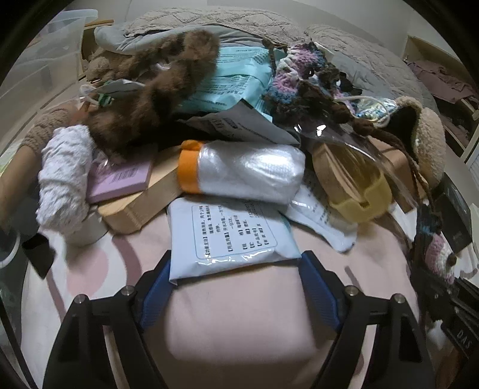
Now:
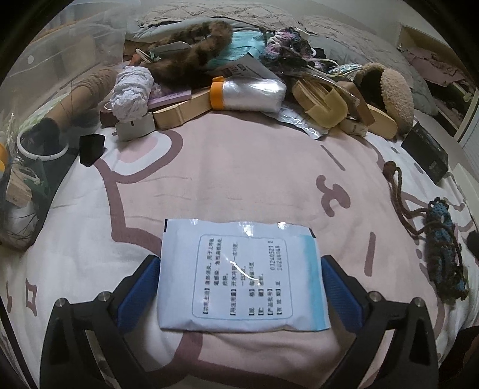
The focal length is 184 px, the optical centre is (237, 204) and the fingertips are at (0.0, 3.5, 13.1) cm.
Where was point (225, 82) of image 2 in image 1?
[202, 151]
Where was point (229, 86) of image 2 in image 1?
[207, 162]
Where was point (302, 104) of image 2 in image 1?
[327, 189]
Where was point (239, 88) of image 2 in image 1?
[223, 165]
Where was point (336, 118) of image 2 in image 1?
[372, 212]
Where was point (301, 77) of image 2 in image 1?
[331, 145]
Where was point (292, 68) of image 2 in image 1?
[314, 121]
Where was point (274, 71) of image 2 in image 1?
[286, 126]
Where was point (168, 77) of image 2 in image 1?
[115, 141]
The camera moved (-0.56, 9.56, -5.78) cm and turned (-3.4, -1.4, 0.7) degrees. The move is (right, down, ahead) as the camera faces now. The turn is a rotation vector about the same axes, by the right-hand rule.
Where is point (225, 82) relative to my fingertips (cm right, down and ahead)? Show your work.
In image 1: (202, 151)
Lens distortion: too large to triangulate
Depth by eye ≈ 17.3 cm
Right of the camera ≈ -1.4 cm
Down from the camera ≈ -13.7 cm
From the fingertips = (right, down, depth) − fingertips = (-1.4, -13.7, 17.3) − (0.0, 3.5, 13.1) = (-1.4, -17.2, 4.2) cm
Between the fingers? no
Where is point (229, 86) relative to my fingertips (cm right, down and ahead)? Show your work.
In image 1: (207, 162)
Lens distortion: too large to triangulate
Depth by eye ≈ 17.1 cm
Right of the camera ≈ -0.9 cm
Down from the camera ≈ -12.9 cm
From the fingertips = (right, down, depth) − fingertips = (-0.9, -12.9, 17.1) − (0.0, 3.5, 13.1) = (-0.9, -16.4, 4.0) cm
Between the fingers? no
